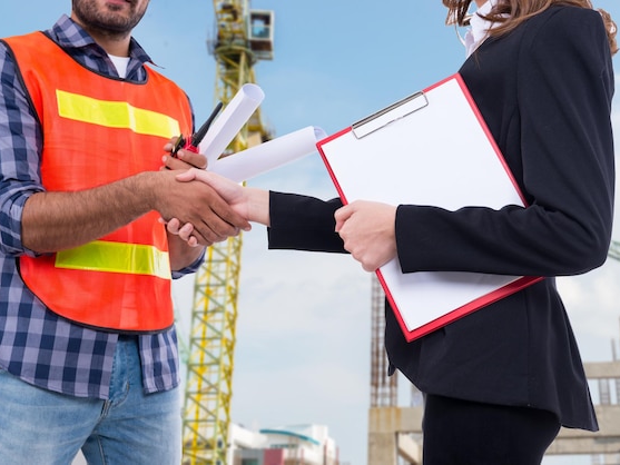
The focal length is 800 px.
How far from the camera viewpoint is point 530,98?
1137 mm

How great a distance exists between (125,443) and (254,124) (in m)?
22.5

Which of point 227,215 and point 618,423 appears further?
point 618,423

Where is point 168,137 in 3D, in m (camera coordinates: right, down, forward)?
(-0.33, -0.22, 1.85)

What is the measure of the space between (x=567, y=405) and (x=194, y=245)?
3.02 feet

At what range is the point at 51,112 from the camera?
1.65 m

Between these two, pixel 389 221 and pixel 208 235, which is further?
pixel 208 235

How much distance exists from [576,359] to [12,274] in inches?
41.7

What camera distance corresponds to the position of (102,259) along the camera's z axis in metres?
1.63

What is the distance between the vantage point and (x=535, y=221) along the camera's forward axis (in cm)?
110

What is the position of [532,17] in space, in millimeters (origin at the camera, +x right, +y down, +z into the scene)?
(333, -322, 1203)

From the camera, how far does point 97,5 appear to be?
1837 millimetres

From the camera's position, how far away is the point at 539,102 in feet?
3.70

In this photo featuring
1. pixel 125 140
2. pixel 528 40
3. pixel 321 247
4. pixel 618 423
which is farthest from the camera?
pixel 618 423

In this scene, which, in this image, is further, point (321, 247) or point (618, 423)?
point (618, 423)

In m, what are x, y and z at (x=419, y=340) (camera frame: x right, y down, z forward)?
(0.16, 0.16, 1.21)

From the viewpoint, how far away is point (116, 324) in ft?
5.25

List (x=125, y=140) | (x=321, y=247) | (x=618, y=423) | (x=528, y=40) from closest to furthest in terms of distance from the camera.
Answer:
(x=528, y=40) < (x=321, y=247) < (x=125, y=140) < (x=618, y=423)

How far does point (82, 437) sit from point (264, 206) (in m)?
0.60

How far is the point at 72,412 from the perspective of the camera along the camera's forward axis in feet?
5.05

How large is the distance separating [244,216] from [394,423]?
1494 cm

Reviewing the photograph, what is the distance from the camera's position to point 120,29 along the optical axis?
73.4 inches

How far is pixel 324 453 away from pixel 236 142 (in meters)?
15.0
